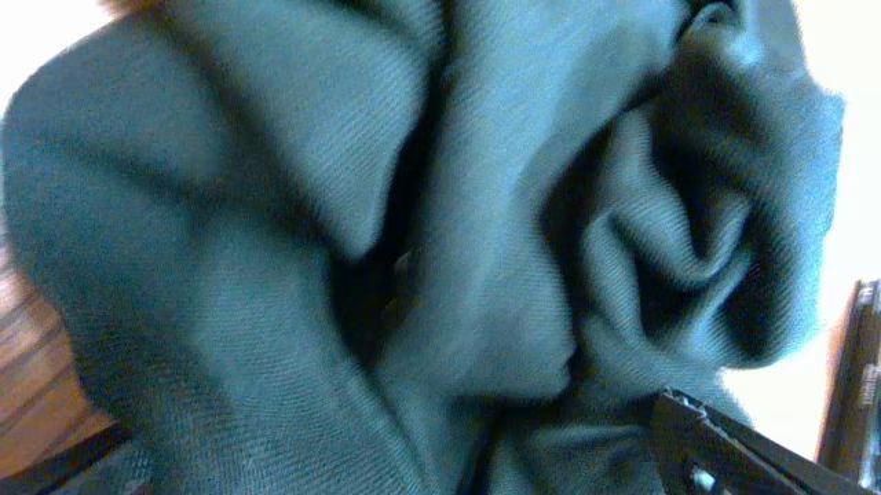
Is the black fabric garment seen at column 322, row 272 less than 2 centimeters from the gripper's fingertips? Answer in JSON.
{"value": false}

